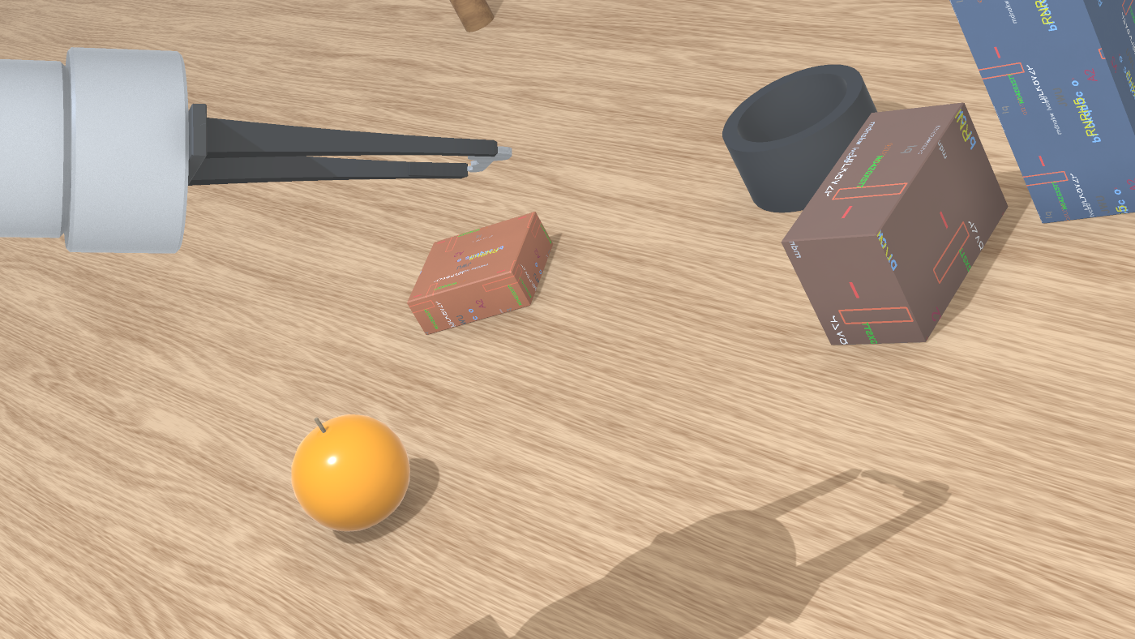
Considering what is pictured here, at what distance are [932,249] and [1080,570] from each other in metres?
0.264

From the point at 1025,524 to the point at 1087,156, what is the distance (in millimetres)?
256

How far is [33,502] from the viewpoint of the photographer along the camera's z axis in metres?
1.538

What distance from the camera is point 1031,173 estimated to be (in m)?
1.219

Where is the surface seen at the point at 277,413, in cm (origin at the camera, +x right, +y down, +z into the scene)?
(-19.8, 6.4, 147.8)

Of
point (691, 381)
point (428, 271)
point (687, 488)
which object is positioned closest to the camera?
point (687, 488)

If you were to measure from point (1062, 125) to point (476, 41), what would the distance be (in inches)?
30.85

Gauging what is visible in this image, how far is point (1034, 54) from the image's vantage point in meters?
1.168

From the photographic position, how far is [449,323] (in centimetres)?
146.2

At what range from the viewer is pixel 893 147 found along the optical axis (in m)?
1.229

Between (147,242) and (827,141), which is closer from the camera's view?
(147,242)

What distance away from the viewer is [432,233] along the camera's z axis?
1.601 metres

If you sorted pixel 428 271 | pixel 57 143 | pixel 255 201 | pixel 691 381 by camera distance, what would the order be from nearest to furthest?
1. pixel 57 143
2. pixel 691 381
3. pixel 428 271
4. pixel 255 201

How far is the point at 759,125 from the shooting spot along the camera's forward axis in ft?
4.683

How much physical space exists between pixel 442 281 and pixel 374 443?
0.212 m

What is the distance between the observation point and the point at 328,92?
194.0 centimetres

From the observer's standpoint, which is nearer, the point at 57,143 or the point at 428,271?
the point at 57,143

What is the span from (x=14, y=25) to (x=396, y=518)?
151.1 cm

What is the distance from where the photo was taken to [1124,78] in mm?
1168

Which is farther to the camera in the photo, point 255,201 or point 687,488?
point 255,201

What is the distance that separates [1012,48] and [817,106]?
0.886 feet

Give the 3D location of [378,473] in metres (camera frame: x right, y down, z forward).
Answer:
(-0.111, 0.090, 1.268)

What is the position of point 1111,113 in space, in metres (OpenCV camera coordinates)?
(0.294, -0.111, 1.171)
